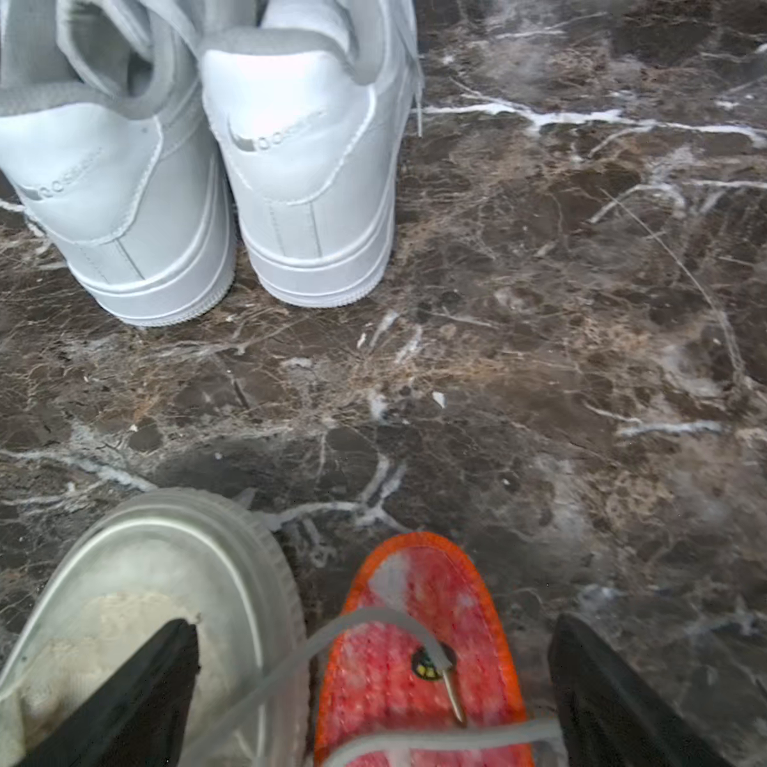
Prompt: If I wanted my jaws lined up with the small dark round sticker, how far would I slide sideways in cm? Roughly is fine. Number only. Count left as positive.
Response: -2

Prompt: Still short of the small dark round sticker after the jaws advance 6 centimetres straight ahead? Write 1 for yes and 0 for no.
Response: 0

